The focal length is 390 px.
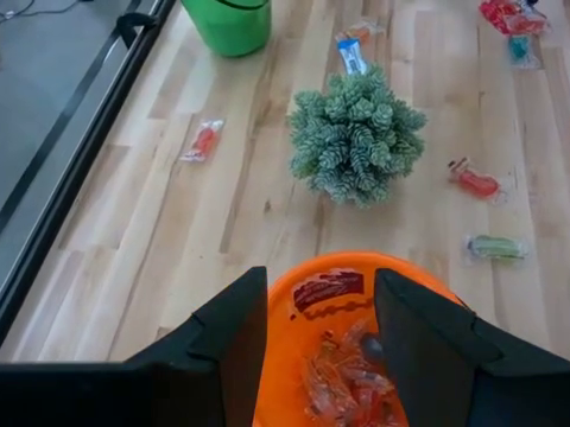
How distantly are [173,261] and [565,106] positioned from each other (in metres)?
0.54

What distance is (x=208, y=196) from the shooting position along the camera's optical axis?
50.6 cm

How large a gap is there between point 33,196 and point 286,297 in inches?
70.83

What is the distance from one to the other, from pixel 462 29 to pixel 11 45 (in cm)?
267.8

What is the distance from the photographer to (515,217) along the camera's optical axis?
431mm

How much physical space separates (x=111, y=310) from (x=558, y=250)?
1.647 feet

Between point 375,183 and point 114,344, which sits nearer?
point 375,183

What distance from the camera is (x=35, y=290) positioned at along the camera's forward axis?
0.47 m

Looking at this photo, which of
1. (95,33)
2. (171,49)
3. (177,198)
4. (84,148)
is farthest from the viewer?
(95,33)

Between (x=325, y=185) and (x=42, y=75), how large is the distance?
2366mm

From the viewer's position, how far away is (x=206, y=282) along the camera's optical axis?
44.5 cm

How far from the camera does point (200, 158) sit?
1.770 feet

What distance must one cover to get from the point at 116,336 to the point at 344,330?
0.834ft

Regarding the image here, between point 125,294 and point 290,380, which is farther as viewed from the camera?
point 125,294

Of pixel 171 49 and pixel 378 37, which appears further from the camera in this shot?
pixel 171 49

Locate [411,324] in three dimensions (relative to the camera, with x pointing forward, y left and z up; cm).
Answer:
(8.0, -2.7, -2.3)

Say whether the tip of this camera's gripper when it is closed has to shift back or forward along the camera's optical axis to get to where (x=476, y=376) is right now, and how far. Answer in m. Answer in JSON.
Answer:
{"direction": "back", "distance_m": 0.051}

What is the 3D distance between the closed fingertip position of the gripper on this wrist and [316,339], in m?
0.28

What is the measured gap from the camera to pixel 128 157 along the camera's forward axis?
22.03 inches

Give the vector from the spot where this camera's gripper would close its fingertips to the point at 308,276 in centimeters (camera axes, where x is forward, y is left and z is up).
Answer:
(19.0, -0.7, -2.9)

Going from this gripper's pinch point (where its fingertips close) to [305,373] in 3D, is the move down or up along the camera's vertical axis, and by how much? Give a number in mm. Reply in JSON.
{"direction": "down", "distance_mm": 121}

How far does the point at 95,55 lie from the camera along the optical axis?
2152 mm

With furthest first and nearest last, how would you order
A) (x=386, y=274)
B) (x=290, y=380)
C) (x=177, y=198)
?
(x=177, y=198), (x=290, y=380), (x=386, y=274)

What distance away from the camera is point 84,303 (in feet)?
1.49

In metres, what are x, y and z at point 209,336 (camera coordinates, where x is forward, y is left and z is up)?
(0.066, 0.013, -0.021)

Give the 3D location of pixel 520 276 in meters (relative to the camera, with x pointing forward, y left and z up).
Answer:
(0.398, -0.247, -0.067)

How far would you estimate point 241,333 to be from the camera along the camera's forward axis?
0.07 metres
